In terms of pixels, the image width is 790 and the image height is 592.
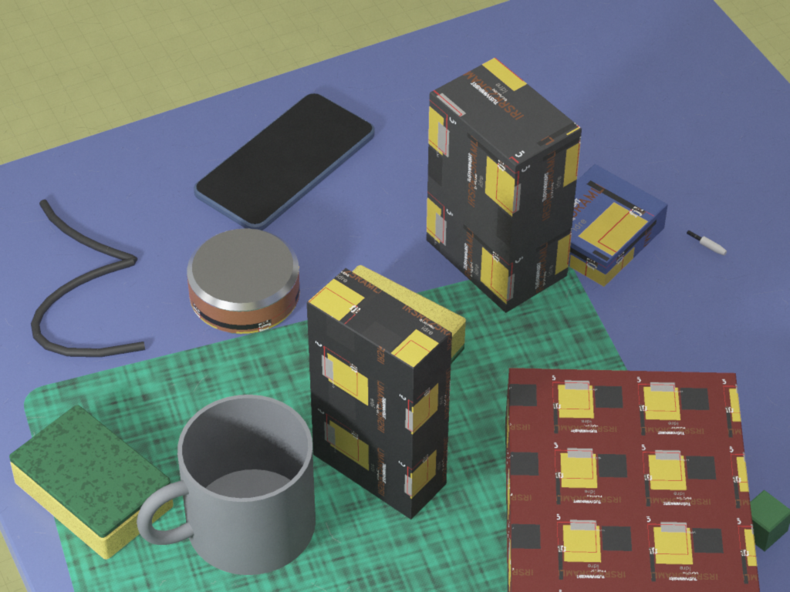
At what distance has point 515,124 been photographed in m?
1.471

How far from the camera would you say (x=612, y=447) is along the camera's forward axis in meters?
1.399

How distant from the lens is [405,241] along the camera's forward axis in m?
1.613

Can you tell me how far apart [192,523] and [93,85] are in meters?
1.614

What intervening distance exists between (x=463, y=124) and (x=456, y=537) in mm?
298

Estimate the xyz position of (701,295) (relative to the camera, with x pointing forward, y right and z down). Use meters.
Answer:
(1.576, 0.237, 0.000)

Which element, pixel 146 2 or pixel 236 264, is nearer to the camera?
pixel 236 264

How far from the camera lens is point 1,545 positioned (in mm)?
2382

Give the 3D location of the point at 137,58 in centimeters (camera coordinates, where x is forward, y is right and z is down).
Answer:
(294.9, -37.2, -34.4)

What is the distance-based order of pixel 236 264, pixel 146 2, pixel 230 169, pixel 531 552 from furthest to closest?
pixel 146 2 > pixel 230 169 > pixel 236 264 > pixel 531 552

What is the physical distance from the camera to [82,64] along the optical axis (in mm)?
2940

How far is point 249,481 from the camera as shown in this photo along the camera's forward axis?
4.759 ft

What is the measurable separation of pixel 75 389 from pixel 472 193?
0.328 meters

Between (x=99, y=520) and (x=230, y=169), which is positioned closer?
(x=99, y=520)

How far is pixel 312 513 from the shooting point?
55.36 inches

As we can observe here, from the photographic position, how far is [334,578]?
140.1 cm

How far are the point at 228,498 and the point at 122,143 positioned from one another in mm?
447

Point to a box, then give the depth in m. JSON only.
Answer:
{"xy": [611, 223], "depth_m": 1.587}
